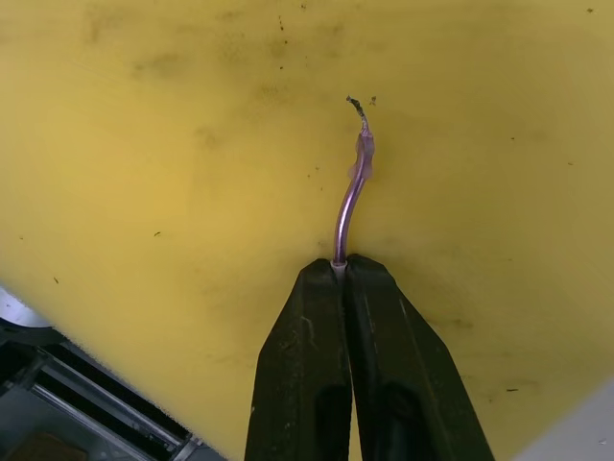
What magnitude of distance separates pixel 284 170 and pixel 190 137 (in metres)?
0.025

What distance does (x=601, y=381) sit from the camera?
0.095 meters

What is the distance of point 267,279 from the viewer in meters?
0.099

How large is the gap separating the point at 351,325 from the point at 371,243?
0.026m

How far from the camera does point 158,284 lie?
0.101m

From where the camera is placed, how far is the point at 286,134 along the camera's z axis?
92mm

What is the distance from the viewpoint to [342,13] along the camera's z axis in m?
0.087

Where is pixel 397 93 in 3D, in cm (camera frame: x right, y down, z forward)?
(2.2, -3.2, 8.8)

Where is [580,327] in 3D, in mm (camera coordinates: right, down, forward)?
(69, 24, 92)

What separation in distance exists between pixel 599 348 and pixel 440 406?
0.063m

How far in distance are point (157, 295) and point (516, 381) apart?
0.098 m

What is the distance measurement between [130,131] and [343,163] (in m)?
0.055

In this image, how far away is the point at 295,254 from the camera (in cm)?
9.7

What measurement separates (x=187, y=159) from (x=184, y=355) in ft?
0.177

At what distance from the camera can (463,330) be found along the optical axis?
9.6 cm

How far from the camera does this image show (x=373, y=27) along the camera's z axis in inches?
3.42

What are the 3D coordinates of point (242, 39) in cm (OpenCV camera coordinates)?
(-1.5, -4.6, 9.1)

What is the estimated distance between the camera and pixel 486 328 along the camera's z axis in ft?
0.312
